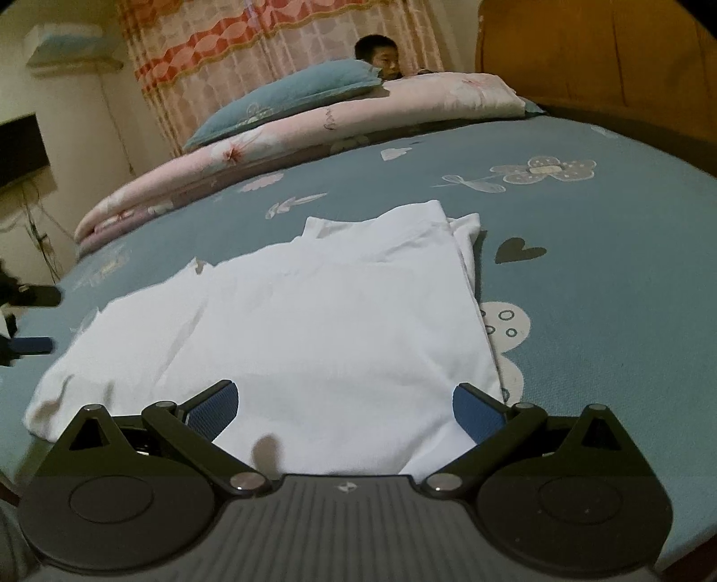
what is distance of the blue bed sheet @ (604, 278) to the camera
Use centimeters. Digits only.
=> 17.3
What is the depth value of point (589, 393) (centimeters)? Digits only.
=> 12.0
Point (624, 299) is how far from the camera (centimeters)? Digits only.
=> 15.3
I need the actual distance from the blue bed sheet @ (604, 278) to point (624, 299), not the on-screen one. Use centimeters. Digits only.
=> 2.5
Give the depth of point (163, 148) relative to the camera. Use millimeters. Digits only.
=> 2438
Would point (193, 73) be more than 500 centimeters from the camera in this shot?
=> no
